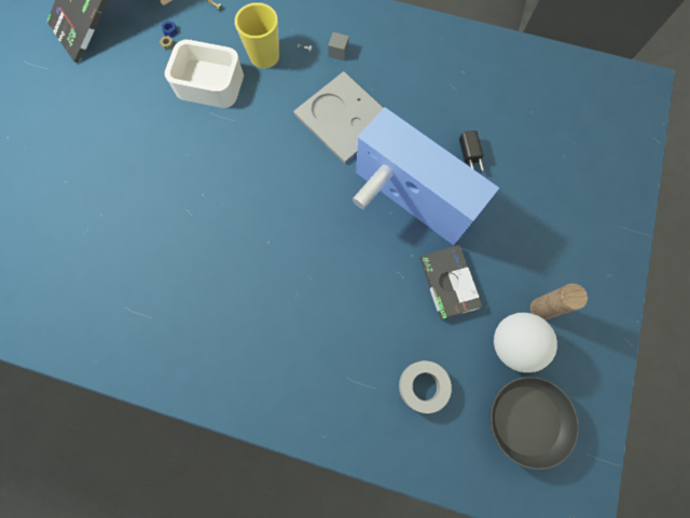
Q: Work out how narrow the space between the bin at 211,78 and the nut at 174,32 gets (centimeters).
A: 5
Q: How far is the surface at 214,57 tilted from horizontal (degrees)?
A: 89
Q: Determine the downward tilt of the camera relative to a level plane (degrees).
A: 75
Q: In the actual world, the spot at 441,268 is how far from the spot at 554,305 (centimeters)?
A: 13
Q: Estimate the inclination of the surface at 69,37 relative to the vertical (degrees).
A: 53
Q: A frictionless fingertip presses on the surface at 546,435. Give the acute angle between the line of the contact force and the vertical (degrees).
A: 0
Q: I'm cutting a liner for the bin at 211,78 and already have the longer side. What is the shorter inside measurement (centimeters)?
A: 6
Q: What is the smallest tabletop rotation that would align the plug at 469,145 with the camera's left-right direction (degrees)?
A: 82
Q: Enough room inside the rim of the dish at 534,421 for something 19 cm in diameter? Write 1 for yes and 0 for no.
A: 0
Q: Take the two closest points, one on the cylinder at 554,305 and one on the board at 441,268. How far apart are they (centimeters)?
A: 6
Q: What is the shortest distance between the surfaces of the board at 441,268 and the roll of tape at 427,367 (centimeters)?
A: 5
